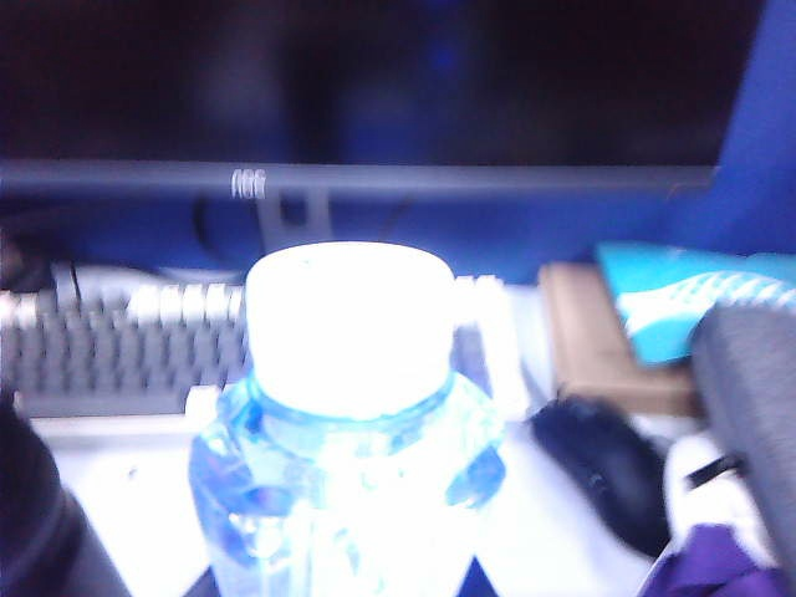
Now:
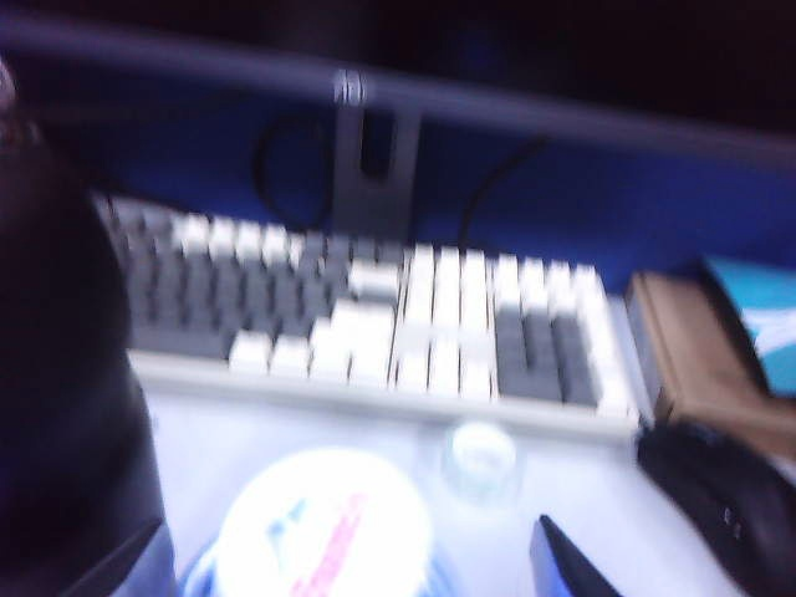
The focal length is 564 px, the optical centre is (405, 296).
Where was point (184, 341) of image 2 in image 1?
[146, 403]
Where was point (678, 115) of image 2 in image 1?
[511, 158]
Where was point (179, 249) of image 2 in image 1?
[134, 321]
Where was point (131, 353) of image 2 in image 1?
[102, 421]
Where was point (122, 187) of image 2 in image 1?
[85, 258]
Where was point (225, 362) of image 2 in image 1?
[182, 415]
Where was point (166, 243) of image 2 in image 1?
[122, 317]
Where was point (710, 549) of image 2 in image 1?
[588, 505]
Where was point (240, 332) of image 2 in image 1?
[193, 388]
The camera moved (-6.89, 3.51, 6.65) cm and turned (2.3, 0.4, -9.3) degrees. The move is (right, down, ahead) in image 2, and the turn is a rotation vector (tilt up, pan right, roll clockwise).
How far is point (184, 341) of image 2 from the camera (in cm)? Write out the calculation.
Match in image 1: (146, 403)
Lens distortion: small
With the camera's turn undone = (146, 403) rotated by (-2.3, -0.4, 9.3) degrees = (124, 383)
Disparity in x = 124 - 184 = -60 px
Pixels from centre = 124 - 405 = -281 px
Depth = (focal length × move right - pixels from centre × move ahead) / disparity = (564 × (-6.89) - (-281) × 6.65) / (-60) = (-3885.96 - (-1868.65)) / (-60) = -2017.31 / (-60) = 33.6 cm
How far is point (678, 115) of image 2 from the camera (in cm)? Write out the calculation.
Match in image 1: (511, 158)
Lens distortion: small
With the camera's turn undone = (511, 158) rotated by (-2.3, -0.4, 9.3) degrees = (525, 200)
Disparity in x = 525 - 678 = -153 px
Pixels from centre = 525 - 405 = 120 px
Depth = (focal length × move right - pixels from centre × move ahead) / disparity = (564 × (-6.89) - 120 × 6.65) / (-153) = (-3885.96 - 798) / (-153) = -4683.96 / (-153) = 30.6 cm
